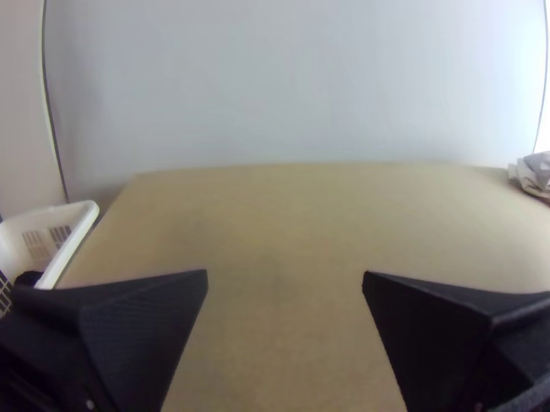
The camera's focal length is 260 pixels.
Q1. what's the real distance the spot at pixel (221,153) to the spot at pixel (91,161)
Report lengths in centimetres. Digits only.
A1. 40.7

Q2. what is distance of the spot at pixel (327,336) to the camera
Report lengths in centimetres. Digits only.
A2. 21.5

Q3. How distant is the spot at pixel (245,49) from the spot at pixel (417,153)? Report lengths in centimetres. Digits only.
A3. 57.1

